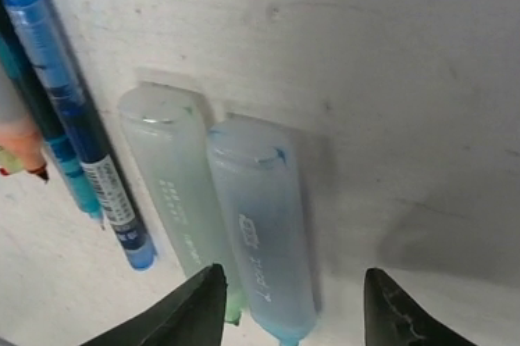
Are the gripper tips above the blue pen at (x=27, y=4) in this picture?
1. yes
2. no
2
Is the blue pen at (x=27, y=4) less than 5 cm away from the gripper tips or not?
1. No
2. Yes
1
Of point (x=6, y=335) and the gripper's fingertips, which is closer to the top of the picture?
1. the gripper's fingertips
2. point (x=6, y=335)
1
